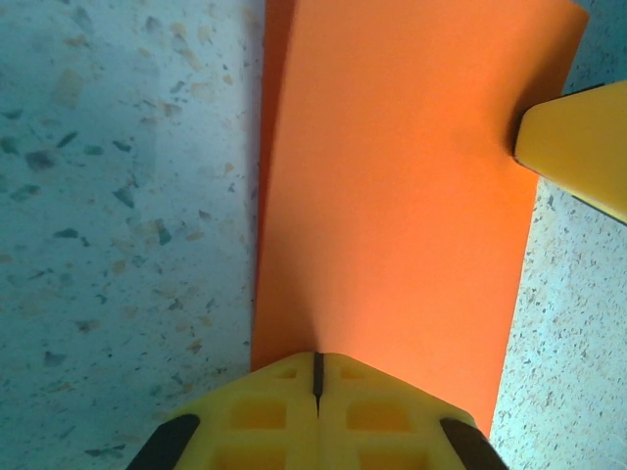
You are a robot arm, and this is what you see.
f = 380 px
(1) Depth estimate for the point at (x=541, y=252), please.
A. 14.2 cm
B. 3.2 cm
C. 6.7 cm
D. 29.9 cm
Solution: A
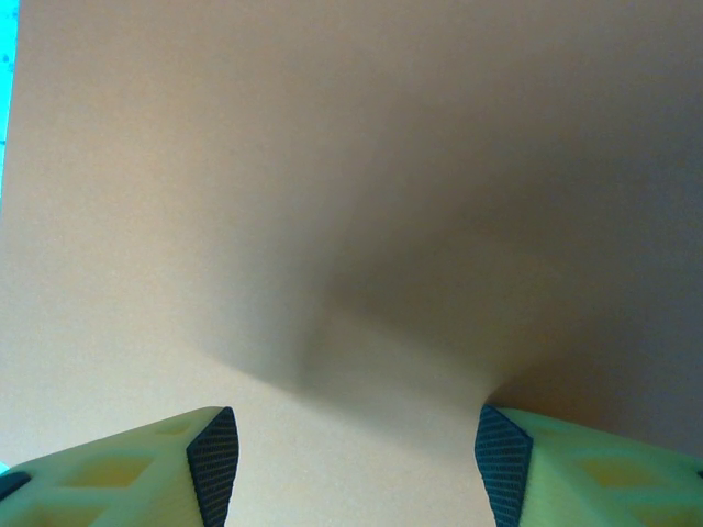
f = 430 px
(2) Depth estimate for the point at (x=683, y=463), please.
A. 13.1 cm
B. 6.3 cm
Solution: B
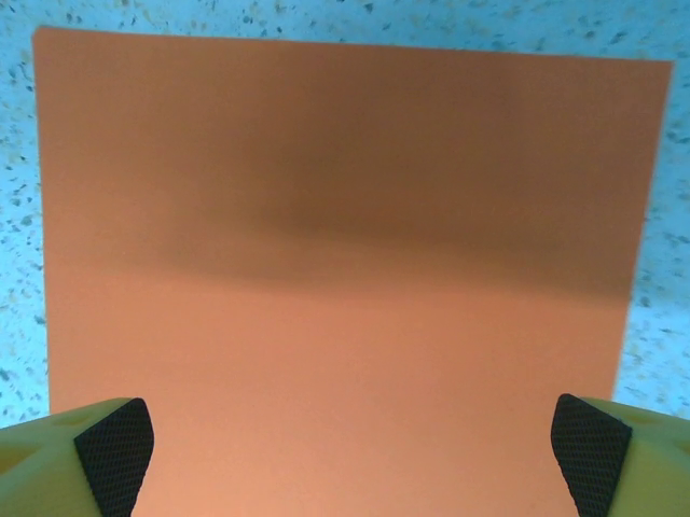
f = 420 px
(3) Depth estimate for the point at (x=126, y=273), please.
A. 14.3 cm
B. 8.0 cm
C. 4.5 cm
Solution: A
